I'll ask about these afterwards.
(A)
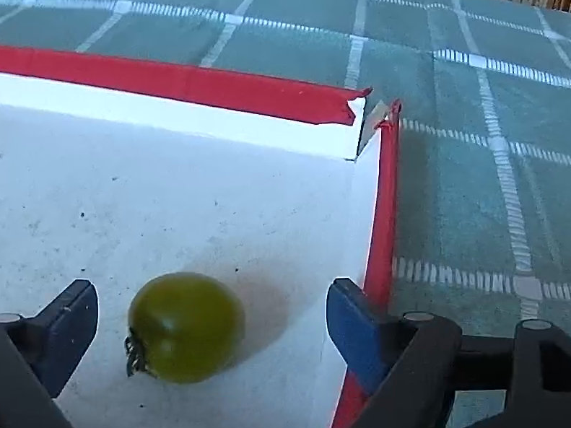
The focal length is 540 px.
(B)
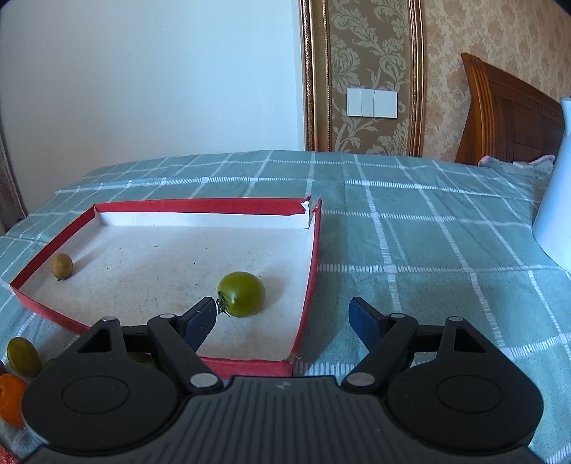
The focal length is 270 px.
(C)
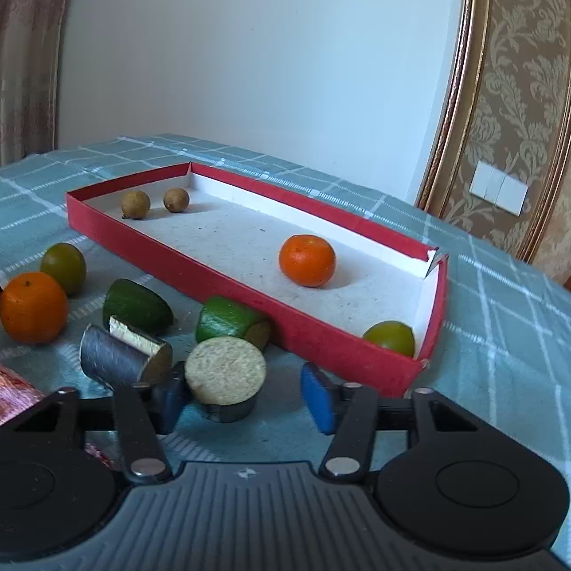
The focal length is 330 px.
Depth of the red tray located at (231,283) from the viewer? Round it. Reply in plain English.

The distance between the lens and the red tray located at (231,283) is 8 inches.

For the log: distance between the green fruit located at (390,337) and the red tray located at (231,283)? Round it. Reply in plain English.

In the real scene, the green fruit located at (390,337) and the red tray located at (231,283) are separated by 4 inches, point to point.

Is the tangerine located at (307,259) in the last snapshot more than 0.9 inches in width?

Yep.

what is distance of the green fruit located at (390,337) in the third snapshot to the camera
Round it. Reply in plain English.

Measured from the camera, the green fruit located at (390,337) in the third snapshot is 7 inches away.

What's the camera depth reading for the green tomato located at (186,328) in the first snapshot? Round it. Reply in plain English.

The green tomato located at (186,328) in the first snapshot sits 6 inches from the camera.

